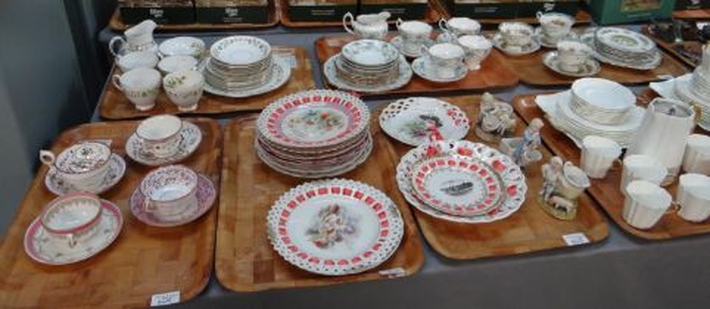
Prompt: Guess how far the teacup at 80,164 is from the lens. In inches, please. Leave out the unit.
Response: 57.3

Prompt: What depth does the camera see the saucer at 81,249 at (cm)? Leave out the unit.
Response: 129.5

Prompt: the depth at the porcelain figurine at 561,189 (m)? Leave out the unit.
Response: 1.389

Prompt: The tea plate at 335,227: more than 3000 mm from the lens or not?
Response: No

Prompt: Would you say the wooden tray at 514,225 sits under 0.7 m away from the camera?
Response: No

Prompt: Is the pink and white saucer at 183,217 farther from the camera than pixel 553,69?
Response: No

